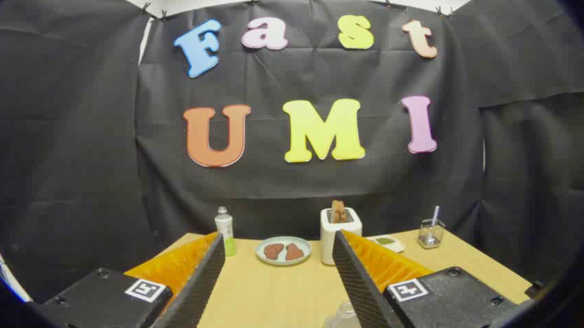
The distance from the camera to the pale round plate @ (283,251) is twenty-nine inches.
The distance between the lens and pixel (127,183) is thirty-one inches.
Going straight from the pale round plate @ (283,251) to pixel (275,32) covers forty-three inches.
